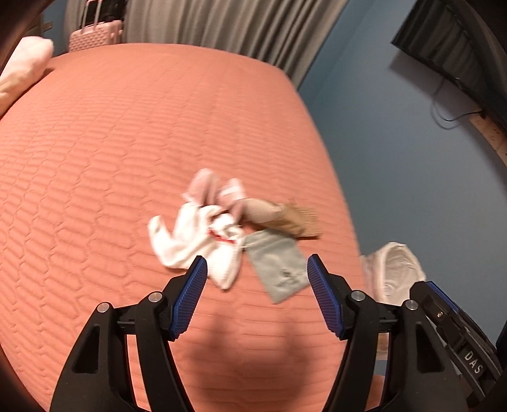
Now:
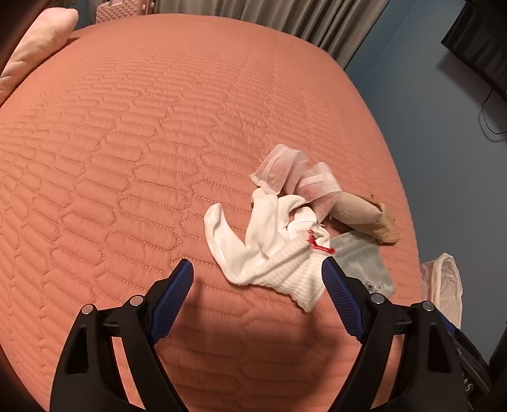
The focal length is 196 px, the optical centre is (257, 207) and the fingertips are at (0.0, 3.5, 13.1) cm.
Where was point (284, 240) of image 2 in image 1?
[202, 237]
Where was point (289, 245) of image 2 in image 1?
[205, 240]
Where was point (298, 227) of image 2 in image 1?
[214, 228]
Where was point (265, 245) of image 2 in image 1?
[188, 241]
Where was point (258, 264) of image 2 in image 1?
[184, 253]
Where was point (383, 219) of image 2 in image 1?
[286, 215]
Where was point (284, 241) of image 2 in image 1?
[202, 238]
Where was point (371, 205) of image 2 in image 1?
[270, 205]
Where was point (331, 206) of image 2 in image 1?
[239, 210]
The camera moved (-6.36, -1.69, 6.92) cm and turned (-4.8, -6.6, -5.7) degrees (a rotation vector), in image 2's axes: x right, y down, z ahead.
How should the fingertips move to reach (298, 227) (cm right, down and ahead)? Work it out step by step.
Match in image 1: (214, 228)
Lens distortion: small
With the camera's turn undone = (214, 228) rotated by (4.8, 6.6, 5.7) degrees = (236, 208)
Shift in x = 236 − 298 = -62 px
Pixels from centre = 236 − 257 = -21 px
Depth = (focal length × move right − pixels from centre × move ahead) ÷ shift = (196 × (-6.36) − (-21) × 6.92) ÷ (-62) = (-1246.56 − (-145.32)) ÷ (-62) = -1101.24 ÷ (-62) = 17.8 cm
Right of the camera = (x − centre x) × depth ÷ focal length = (298 − 257) × 17.8 ÷ 196 = 3.7 cm
Down from the camera = (y − centre y) × depth ÷ focal length = (227 − 207) × 17.8 ÷ 196 = 1.8 cm
Offset = (right, down, depth) − fingertips = (3.7, 1.8, 17.8) − (0.0, 3.5, 13.1) = (3.7, -1.7, 4.7) cm
Between the fingers? no
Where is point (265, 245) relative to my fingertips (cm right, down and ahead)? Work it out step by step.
Match in image 1: (188, 241)
Lens distortion: too large to triangulate
Depth ≈ 14.6 cm
Right of the camera = (x − centre x) × depth ÷ focal length = (265 − 257) × 14.6 ÷ 196 = 0.6 cm
Down from the camera = (y − centre y) × depth ÷ focal length = (245 − 207) × 14.6 ÷ 196 = 2.8 cm
Offset = (right, down, depth) − fingertips = (0.6, 2.8, 14.6) − (0.0, 3.5, 13.1) = (0.6, -0.7, 1.5) cm
Between the fingers? no
